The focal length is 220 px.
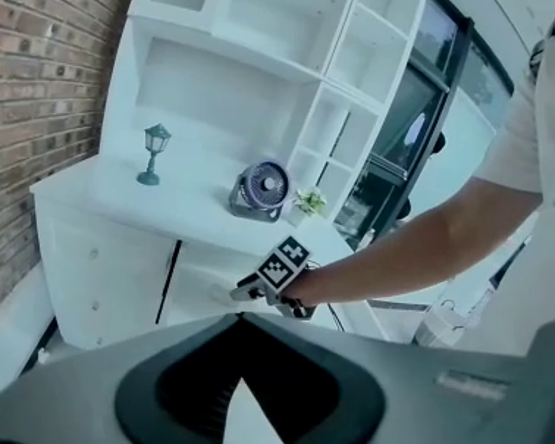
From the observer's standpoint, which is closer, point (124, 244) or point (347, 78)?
point (124, 244)

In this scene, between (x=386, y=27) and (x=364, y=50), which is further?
(x=364, y=50)

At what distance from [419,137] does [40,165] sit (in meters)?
2.315

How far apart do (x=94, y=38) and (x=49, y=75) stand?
26.3cm

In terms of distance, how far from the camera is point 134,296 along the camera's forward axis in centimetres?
54.5

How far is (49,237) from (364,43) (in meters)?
1.458

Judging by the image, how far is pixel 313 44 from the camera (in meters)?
0.818

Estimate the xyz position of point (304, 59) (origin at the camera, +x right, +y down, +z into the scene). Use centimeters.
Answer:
(14.8, -71.4, 85.6)

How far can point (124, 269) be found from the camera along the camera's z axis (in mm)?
494

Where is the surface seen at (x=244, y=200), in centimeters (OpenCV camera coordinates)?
(-10.2, -6.7, 68.3)

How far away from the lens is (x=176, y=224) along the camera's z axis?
51.4cm

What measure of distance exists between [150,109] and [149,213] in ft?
2.229

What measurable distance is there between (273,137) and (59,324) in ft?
4.148

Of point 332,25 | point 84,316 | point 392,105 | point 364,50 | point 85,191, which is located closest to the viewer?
point 85,191

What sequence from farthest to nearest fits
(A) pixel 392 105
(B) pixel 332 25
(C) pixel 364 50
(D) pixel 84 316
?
(A) pixel 392 105
(C) pixel 364 50
(B) pixel 332 25
(D) pixel 84 316

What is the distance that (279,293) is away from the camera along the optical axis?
41.1 centimetres

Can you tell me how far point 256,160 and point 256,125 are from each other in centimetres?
17.9

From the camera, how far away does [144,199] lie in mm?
540

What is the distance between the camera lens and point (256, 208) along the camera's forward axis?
27.36 inches

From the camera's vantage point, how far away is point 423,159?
1690mm

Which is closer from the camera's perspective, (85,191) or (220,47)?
(85,191)

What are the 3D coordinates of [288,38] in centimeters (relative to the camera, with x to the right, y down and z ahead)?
(8.2, -79.2, 80.2)

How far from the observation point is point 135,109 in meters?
0.826
